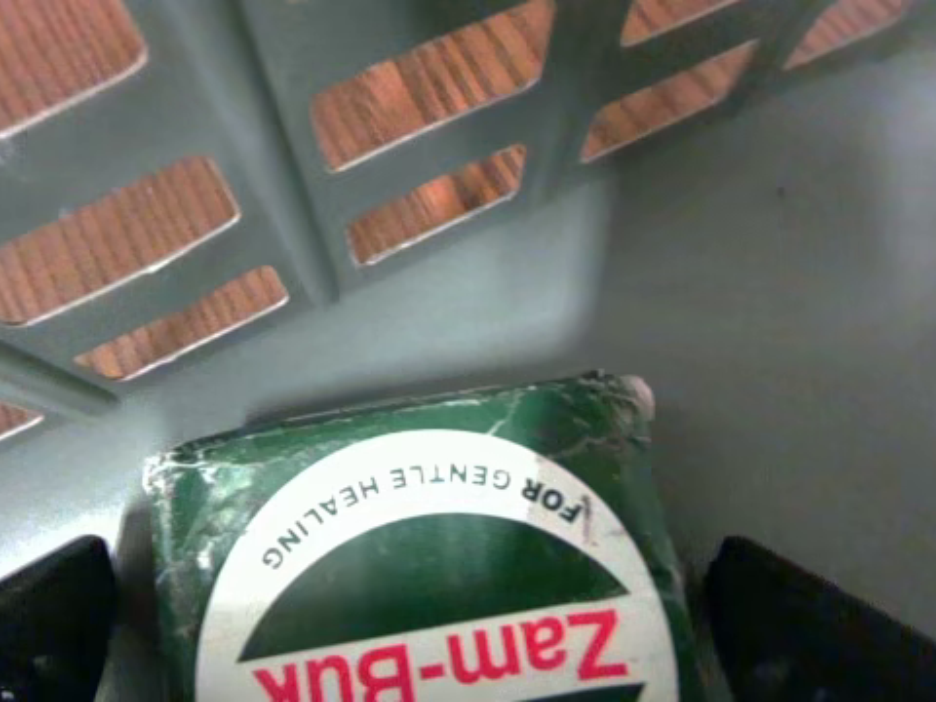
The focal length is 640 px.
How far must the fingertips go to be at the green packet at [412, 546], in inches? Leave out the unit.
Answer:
0.9
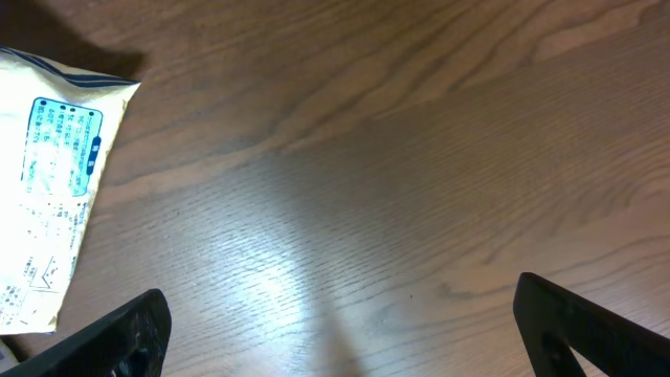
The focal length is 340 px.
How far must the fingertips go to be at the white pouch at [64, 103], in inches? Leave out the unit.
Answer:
8.0
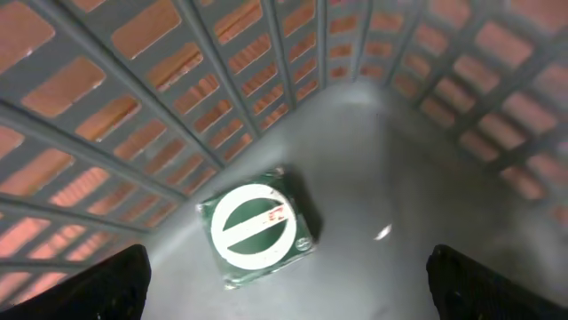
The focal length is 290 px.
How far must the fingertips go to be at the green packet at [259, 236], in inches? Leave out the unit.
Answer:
3.9
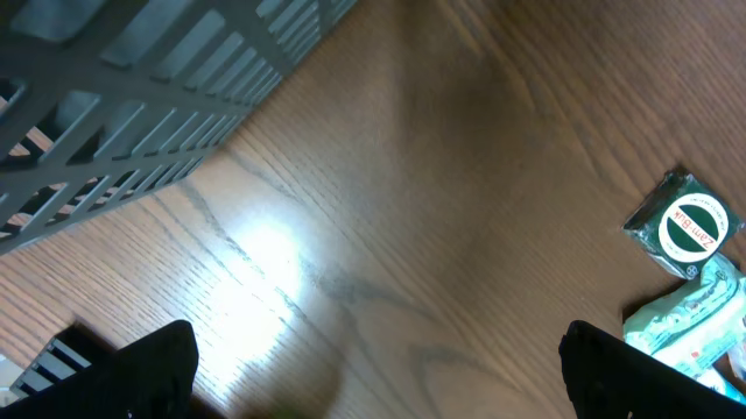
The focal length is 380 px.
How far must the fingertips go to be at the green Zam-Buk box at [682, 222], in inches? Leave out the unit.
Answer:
12.5
